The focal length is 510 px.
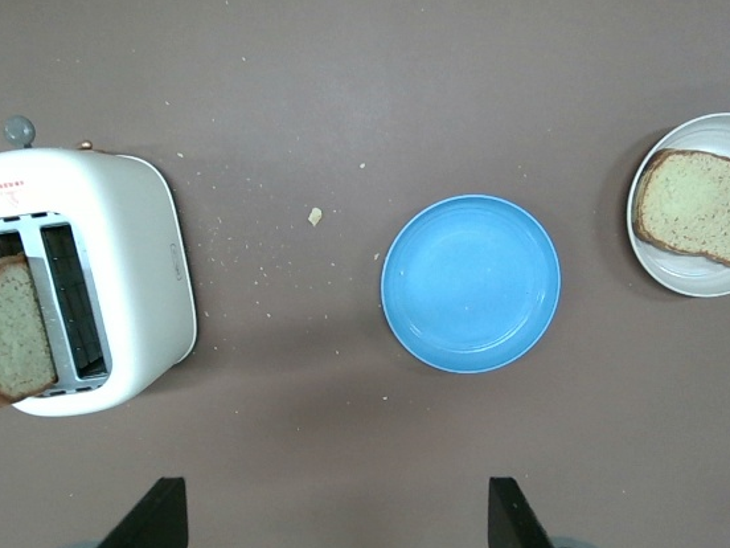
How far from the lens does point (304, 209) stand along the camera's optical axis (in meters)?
0.568

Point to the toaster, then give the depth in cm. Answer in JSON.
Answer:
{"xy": [130, 269], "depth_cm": 43.1}

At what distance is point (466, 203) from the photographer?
557 millimetres

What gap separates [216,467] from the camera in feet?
2.000

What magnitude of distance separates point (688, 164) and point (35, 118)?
0.696 metres

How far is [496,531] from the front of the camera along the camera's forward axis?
0.447 ft

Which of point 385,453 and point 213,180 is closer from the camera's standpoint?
point 213,180

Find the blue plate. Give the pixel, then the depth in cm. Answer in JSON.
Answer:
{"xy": [471, 283], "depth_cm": 57.8}

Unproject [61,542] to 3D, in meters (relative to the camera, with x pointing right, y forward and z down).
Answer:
(-0.375, 0.619, 0.331)

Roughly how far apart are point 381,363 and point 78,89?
44.0cm

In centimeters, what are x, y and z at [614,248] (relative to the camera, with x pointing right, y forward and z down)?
(28.4, 58.0, -2.9)

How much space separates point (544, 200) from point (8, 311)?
516 mm

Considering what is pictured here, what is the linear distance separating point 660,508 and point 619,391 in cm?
17.2

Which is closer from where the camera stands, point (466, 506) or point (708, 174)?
point (708, 174)

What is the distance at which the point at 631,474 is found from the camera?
0.620 meters

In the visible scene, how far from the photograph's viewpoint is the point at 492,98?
55.5 cm

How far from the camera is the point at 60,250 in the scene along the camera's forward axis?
42.3 centimetres

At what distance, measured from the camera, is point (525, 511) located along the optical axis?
0.124 m
